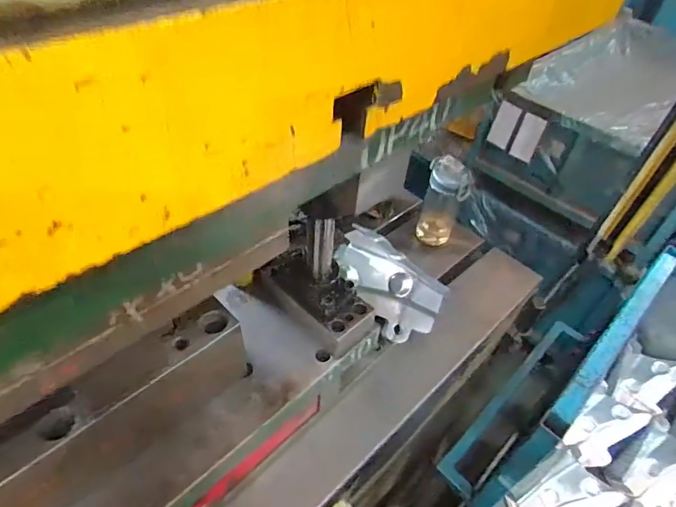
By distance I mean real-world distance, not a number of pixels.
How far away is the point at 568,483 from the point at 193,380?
843mm

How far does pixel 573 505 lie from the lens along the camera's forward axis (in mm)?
926

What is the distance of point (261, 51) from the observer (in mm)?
207

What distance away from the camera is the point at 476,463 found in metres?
1.919

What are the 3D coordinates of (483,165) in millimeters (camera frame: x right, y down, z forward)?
(573, -348, 1759)

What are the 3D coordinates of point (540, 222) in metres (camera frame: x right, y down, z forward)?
(0.737, -0.114, 1.629)

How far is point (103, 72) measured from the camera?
0.165m

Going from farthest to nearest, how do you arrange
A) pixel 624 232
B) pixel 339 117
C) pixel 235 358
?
pixel 624 232 > pixel 235 358 > pixel 339 117

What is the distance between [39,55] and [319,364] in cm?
46.7

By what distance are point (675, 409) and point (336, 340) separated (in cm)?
101.6

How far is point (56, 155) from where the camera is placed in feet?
0.551

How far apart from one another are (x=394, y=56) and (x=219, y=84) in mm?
122

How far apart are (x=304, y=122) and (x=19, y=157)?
0.140 meters

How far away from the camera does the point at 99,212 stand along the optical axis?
19.5cm

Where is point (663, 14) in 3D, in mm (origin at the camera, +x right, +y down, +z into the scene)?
(1608, -1180, 2209)

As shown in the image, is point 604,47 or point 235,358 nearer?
point 235,358

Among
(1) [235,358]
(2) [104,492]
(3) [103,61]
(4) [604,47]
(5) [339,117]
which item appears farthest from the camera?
(4) [604,47]

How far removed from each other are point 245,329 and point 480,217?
5.136 ft

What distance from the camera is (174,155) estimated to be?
0.206 metres

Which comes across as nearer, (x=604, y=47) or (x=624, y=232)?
(x=624, y=232)

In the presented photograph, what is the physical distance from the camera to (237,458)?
1.602ft

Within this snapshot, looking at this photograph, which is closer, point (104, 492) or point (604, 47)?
point (104, 492)

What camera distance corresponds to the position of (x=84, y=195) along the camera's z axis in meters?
0.186
